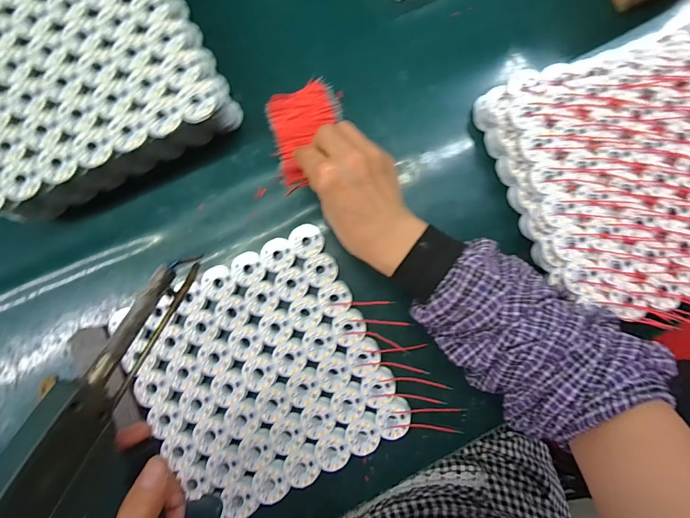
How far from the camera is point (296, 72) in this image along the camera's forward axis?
0.40 meters

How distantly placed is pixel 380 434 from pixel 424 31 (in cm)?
40.3

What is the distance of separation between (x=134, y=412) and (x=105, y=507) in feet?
0.41

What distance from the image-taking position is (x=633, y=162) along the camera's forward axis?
32.8 centimetres

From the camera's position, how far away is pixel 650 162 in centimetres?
32.8

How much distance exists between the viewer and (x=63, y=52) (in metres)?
0.32

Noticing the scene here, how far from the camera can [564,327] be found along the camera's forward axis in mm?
280

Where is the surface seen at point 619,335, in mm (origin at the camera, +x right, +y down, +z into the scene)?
(210, 59, 286)

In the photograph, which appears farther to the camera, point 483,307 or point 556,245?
point 556,245

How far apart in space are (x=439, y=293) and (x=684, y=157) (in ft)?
0.84

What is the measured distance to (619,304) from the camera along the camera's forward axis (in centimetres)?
32.3

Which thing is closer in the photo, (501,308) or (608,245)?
(501,308)

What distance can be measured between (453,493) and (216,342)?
0.946ft

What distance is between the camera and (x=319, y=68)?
39.9 centimetres

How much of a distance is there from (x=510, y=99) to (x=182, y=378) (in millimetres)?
397

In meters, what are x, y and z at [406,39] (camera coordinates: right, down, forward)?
(0.064, -0.228, 0.393)

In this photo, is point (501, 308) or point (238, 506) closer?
point (501, 308)

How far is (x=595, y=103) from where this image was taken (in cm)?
33.5

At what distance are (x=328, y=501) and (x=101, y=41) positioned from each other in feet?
1.47

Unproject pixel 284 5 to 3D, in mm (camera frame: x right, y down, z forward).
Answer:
(-64, -270, 404)

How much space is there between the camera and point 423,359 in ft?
1.19
